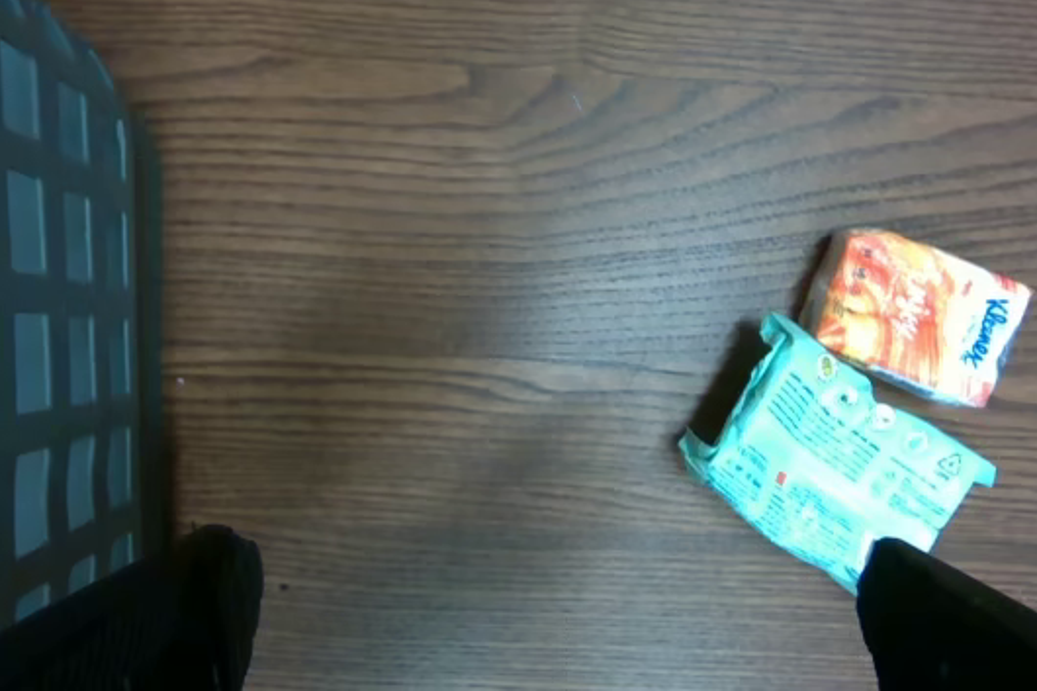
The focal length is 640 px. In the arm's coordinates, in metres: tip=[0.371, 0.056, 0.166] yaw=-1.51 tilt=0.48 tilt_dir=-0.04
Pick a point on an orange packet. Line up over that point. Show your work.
Orange packet: pixel (914, 312)
Spot straight below the gripper: (531, 428)
Error right in the image: about 0.150 m
Error up in the image: about 0.049 m
Image right, in the arm's axes = (cos(yaw), sin(yaw)) = (cos(-1.51), sin(-1.51)) = (0.061, -0.998)
Image up, in the arm's axes = (-sin(yaw), cos(yaw)) = (0.998, 0.061)
Move = error right * image right + error up * image up = 0.150 * (0.061, -0.998) + 0.049 * (0.998, 0.061) = (0.058, -0.147) m
Goal = tip + move = (0.371, 0.056) + (0.058, -0.147) = (0.429, -0.091) m
Distance to move = sqrt(0.058^2 + (-0.147)^2) = 0.158 m
Lined up before moving (within 0.02 m)? 0.158 >= 0.02, so no
